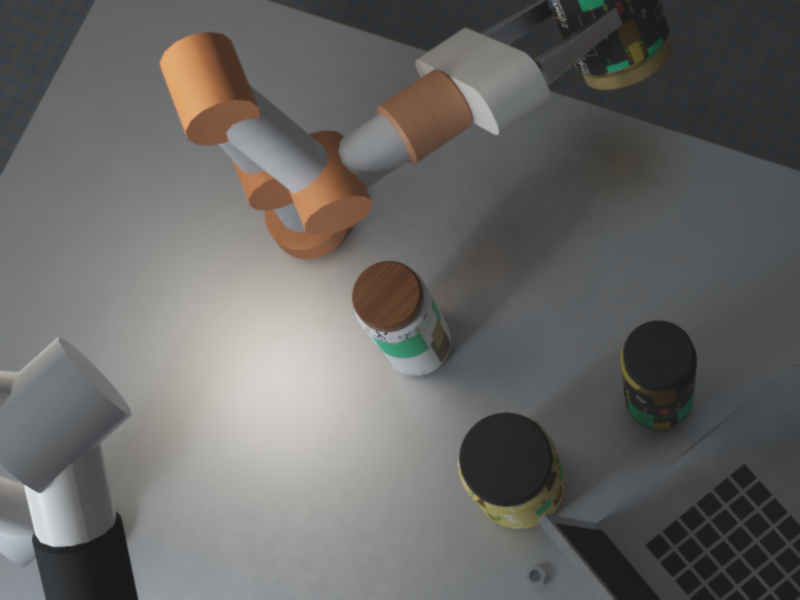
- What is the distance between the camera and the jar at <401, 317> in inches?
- roughly 42.8 inches
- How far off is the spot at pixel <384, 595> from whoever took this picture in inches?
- roughly 46.2 inches
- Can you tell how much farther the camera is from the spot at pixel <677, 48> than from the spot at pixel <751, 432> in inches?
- roughly 40.3 inches
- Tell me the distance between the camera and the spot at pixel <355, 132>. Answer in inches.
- roughly 42.6 inches
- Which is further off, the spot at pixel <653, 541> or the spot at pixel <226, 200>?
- the spot at pixel <226, 200>
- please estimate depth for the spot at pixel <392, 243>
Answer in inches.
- roughly 50.2 inches
